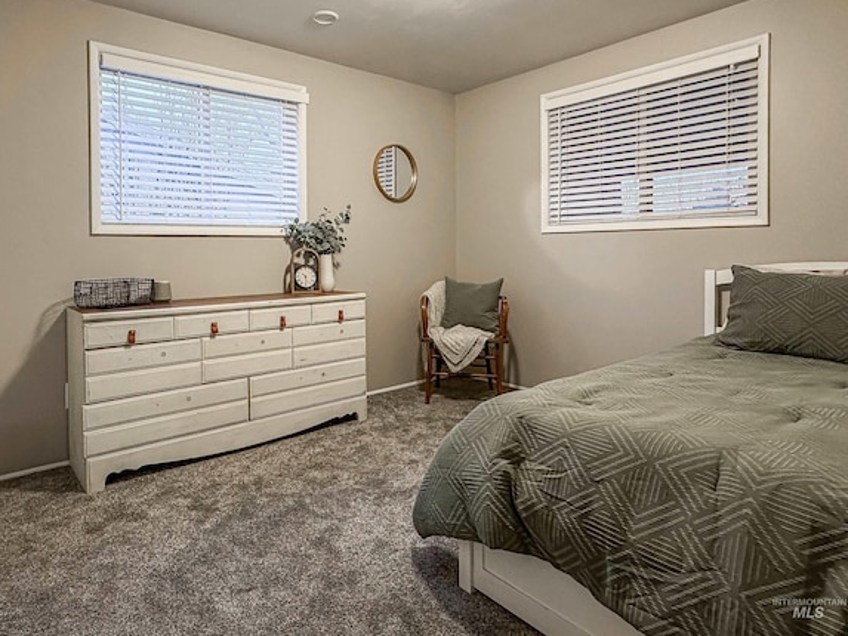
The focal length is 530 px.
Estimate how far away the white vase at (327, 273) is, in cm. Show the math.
Edges: (327, 253), (327, 292)
Real size: about 27.0 cm
Size in pixels = 292 - 253 = 39 px
Distance from the camera = focal length * real size / size in pixels = 530 * 27.0 / 39 = 366.9 cm
